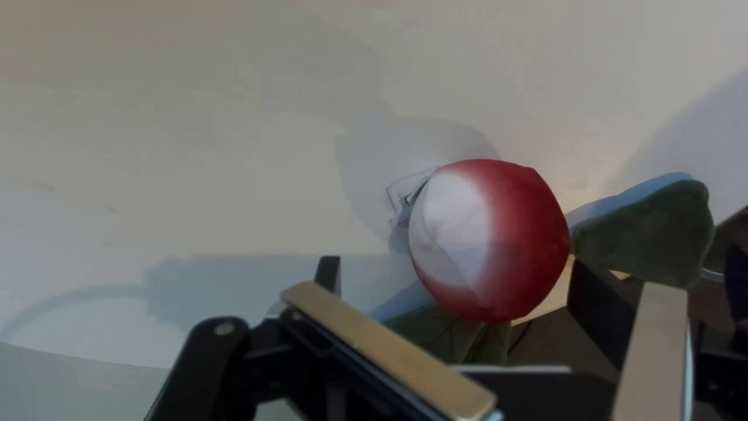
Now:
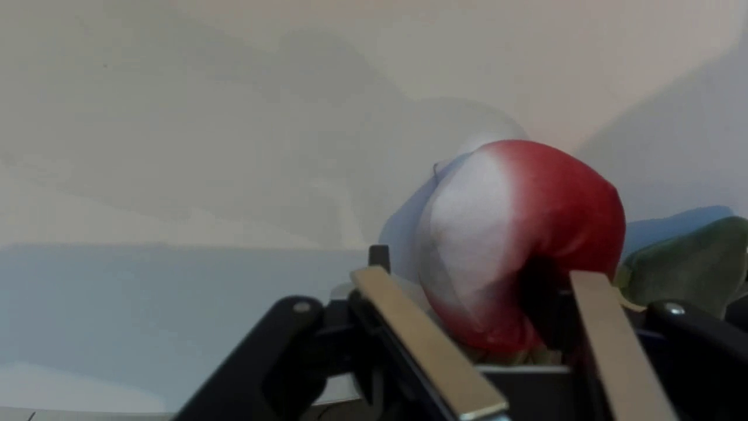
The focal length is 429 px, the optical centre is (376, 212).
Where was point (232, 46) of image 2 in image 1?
[234, 121]
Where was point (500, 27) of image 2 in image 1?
[418, 81]
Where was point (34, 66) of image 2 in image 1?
[123, 150]
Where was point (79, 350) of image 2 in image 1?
[168, 323]
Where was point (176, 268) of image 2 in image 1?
[219, 267]
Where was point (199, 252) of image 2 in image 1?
[233, 256]
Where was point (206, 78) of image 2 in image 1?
[221, 144]
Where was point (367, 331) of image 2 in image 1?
on the gripper
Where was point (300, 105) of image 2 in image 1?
[283, 153]
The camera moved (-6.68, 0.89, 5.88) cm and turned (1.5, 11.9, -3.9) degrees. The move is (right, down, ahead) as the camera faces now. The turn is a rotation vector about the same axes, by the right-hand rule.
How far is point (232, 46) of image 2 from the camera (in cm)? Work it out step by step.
In image 1: (234, 121)
Lens distortion: small
With the camera's turn undone = (234, 121) rotated by (-1.5, -11.9, 3.9) degrees = (135, 111)
Disparity in x = 135 - 232 = -97 px
Pixels from centre = 135 - 376 = -241 px
Depth = (focal length * move right - pixels from centre * move ahead) / disparity = (429 * (-6.68) - (-241) * 5.88) / (-97) = (-2865.72 - (-1417.08)) / (-97) = -1448.64 / (-97) = 14.9 cm
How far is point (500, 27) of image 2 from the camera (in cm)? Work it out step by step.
In image 1: (418, 81)
Lens distortion: small
With the camera's turn undone = (418, 81) rotated by (-1.5, -11.9, 3.9) degrees = (337, 93)
Disparity in x = 337 - 500 = -163 px
Pixels from centre = 337 - 376 = -39 px
Depth = (focal length * move right - pixels from centre * move ahead) / disparity = (429 * (-6.68) - (-39) * 5.88) / (-163) = (-2865.72 - (-229.32)) / (-163) = -2636.4 / (-163) = 16.2 cm
